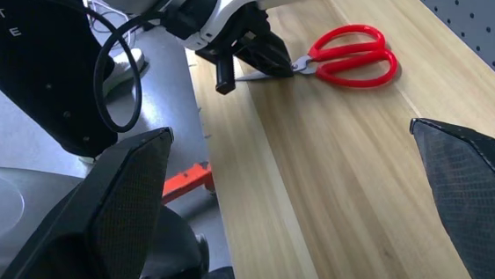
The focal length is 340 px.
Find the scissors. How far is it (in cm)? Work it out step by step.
Pixel: (352, 55)
Opposite edges: (302, 56), (395, 56)
Apparent span = 395 - 302 = 93 px
True span ≈ 9.2 cm
Distance = focal length × true span / apparent span = 340 × 9.2 / 93 = 33.6 cm
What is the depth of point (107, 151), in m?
0.08
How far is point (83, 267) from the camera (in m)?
0.06
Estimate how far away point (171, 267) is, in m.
0.48
